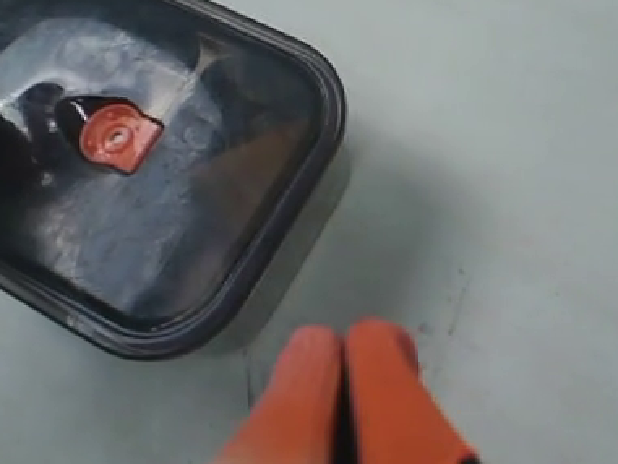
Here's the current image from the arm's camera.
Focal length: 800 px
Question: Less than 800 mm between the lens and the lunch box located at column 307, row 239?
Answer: Yep

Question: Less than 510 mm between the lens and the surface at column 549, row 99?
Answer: Yep

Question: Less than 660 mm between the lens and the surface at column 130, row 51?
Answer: Yep

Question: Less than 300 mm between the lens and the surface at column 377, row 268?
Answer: Nope

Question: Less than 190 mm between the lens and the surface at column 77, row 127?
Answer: Nope

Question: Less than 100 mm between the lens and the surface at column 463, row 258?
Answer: Nope

